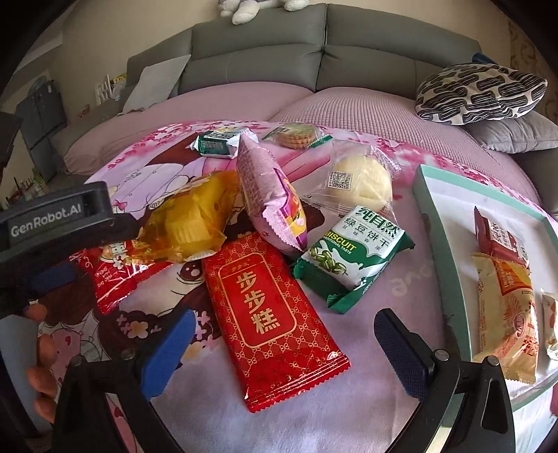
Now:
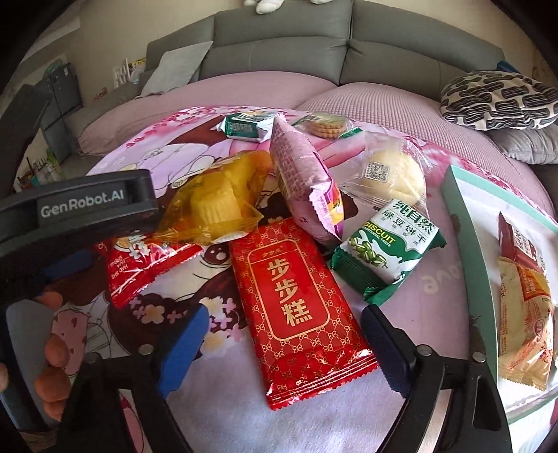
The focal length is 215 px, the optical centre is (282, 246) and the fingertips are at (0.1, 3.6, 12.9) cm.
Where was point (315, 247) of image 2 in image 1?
[280, 258]
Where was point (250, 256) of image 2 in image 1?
[221, 271]
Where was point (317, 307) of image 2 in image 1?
[284, 314]
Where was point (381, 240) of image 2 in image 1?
[341, 248]
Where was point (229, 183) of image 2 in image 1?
[197, 206]
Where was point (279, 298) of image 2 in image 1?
[248, 308]
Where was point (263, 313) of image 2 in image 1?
[235, 324]
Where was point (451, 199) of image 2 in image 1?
[421, 199]
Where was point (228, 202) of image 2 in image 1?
[198, 224]
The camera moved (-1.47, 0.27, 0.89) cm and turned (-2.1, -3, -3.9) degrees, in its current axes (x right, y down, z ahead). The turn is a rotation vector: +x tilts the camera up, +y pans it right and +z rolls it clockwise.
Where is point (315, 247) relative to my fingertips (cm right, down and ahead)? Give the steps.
Match in image 1: (280, 258)
Lens distortion: small
Without the rotation = (280, 258) rotated by (2.1, 3, 3.9) degrees = (291, 250)
Shift in x = 291 - 315 = -24 px
Pixels from centre = 291 - 282 = 9 px
Depth = (focal length · move right - pixels from centre · move ahead) / shift = (215 · (-1.47) - 9 · 0.89) / (-24) = (-316.05 - 8.01) / (-24) = -324.06 / (-24) = 13.5 cm
Right of the camera = (x - centre x) · depth / focal length = (315 - 282) · 13.5 / 215 = 2.1 cm
Down from the camera = (y - centre y) · depth / focal length = (247 - 246) · 13.5 / 215 = 0.1 cm
Offset = (right, down, depth) - fingertips = (2.1, 0.1, 13.5) - (0.1, 3.6, 12.9) = (2.0, -3.5, 0.6) cm
If I closed now, would that point be between the fingertips? no
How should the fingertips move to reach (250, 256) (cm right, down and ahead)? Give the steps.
Match in image 1: (221, 271)
Lens distortion: too large to triangulate
Depth ≈ 13.2 cm
Right of the camera = (x - centre x) · depth / focal length = (250 - 282) · 13.2 / 215 = -2.0 cm
Down from the camera = (y - centre y) · depth / focal length = (256 - 246) · 13.2 / 215 = 0.6 cm
Offset = (right, down, depth) - fingertips = (-2.0, 0.6, 13.2) - (0.1, 3.6, 12.9) = (-2.1, -3.0, 0.3) cm
If I closed now, would that point be between the fingertips? no
